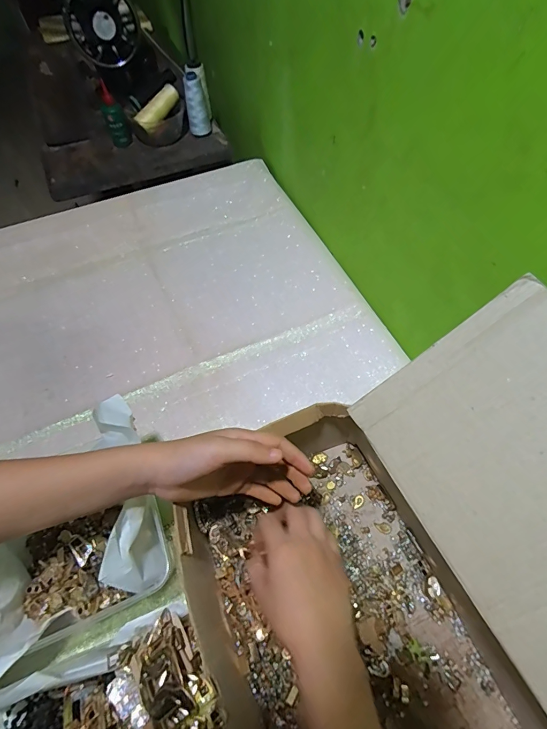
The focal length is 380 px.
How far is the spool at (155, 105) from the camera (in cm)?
80.7
